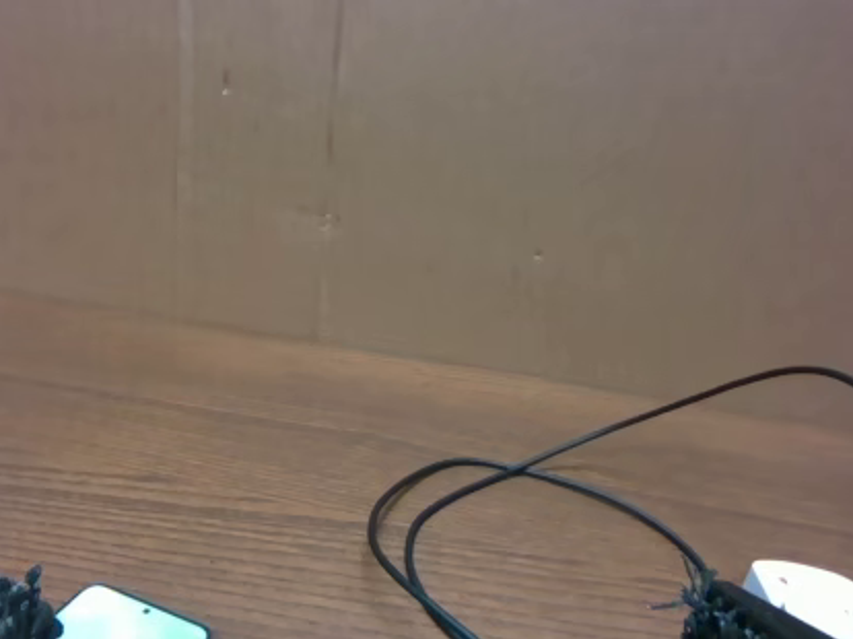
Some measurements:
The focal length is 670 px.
In a list sorted by decreasing x-coordinate, would an object exactly at the image centre come after or before the white plug?
after

Should a stitched panorama frame go on the right or left edge to reveal more space on the side of the gripper opposite the white plug?
left

